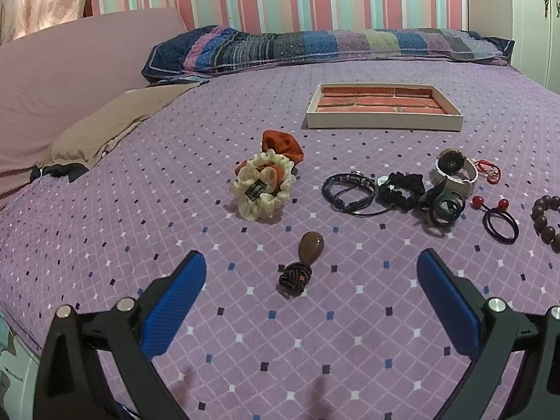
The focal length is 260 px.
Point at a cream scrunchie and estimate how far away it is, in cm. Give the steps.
Location: (257, 209)
Edges: (240, 215), (285, 156)
Span in the image = √((285 - 240)² + (215 - 156)²) = 74 px
True span ≈ 9.2 cm
Depth = focal length · true span / span in the image = 260 · 9.2 / 74 = 32.3 cm
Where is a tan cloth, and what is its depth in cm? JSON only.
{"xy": [97, 134], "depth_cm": 61.4}
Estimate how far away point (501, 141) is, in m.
0.43
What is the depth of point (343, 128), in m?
0.52
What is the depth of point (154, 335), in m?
0.06
